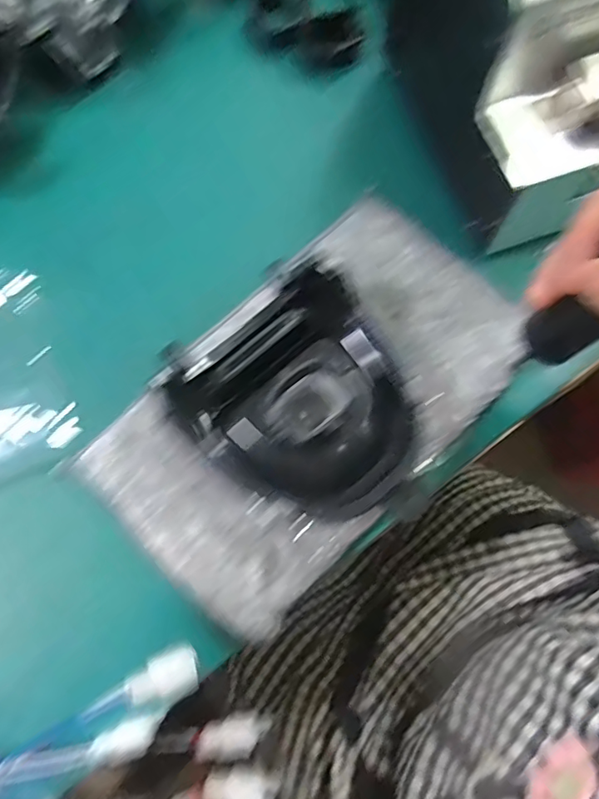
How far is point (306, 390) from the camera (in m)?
0.29
